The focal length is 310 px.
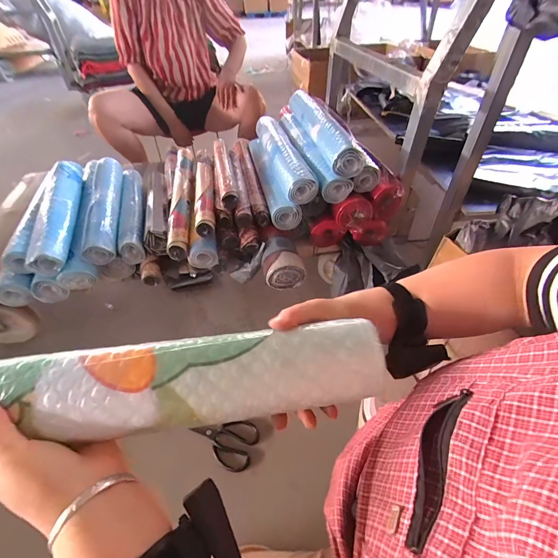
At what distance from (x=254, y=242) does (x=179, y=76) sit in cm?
114.5

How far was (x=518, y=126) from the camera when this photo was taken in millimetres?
1154

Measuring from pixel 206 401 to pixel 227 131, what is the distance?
5.295 feet

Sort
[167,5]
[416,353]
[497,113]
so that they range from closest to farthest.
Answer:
[416,353] → [497,113] → [167,5]

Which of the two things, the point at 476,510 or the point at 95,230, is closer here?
the point at 476,510

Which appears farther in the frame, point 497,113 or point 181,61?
point 181,61

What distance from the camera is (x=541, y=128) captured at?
110.7 cm

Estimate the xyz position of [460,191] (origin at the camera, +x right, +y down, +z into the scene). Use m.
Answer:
(0.556, -0.268, 0.944)

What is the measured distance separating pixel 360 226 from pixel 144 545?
2.465ft

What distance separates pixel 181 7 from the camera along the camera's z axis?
139.4 cm

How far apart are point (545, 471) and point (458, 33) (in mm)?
707

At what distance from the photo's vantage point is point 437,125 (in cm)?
122.3

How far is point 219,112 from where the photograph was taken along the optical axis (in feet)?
4.99

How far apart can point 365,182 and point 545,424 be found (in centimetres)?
67.7

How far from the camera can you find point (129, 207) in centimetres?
87.6

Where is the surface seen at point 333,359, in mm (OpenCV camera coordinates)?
(50, 74, 282)

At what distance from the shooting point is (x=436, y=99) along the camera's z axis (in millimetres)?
632

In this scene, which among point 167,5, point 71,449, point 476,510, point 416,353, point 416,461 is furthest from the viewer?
point 167,5

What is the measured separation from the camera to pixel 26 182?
1.27 metres

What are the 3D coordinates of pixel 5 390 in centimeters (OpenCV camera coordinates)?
(-23.5, 9.6, 26.3)

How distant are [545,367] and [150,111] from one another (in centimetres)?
174.6

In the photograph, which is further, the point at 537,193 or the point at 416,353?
the point at 537,193

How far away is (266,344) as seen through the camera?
0.28m
